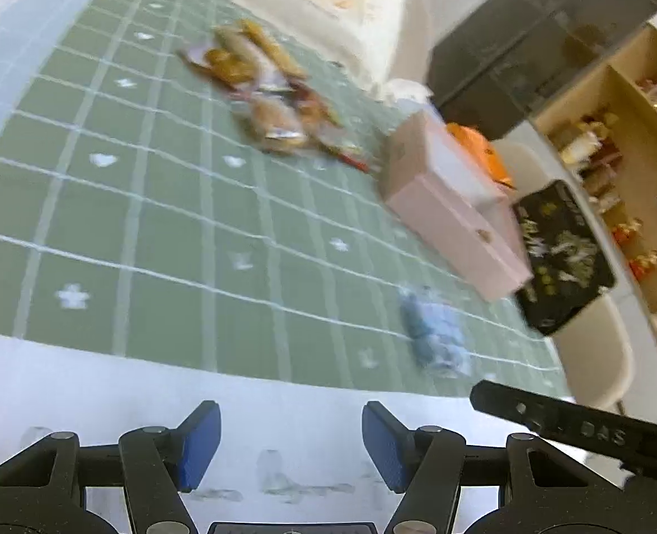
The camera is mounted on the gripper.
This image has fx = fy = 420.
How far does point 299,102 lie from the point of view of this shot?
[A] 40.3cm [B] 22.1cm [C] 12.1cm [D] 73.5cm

[A]

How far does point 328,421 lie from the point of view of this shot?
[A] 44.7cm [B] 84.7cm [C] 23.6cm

[C]

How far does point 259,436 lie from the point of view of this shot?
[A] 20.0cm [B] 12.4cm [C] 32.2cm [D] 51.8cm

[A]

